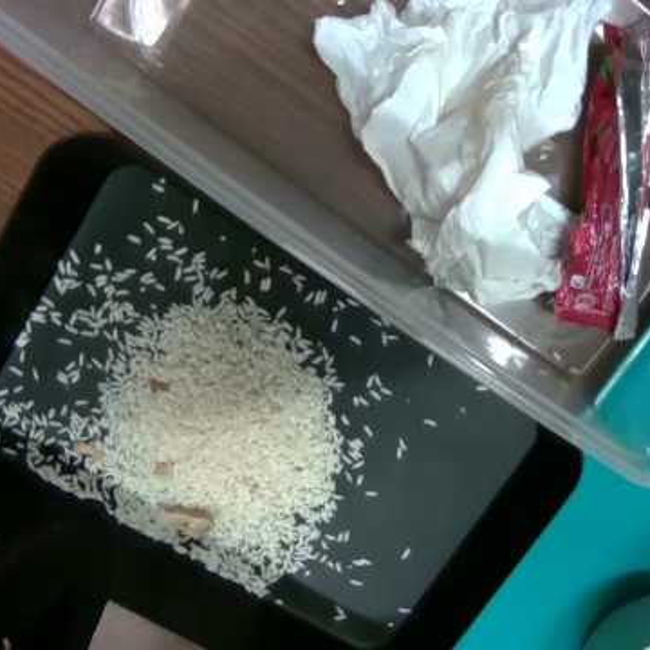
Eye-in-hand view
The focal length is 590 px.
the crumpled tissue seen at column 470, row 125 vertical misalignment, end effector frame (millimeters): 40 up
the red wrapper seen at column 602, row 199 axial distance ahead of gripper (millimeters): 183
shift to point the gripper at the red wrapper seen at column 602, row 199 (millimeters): 89 to the right, then 10 up
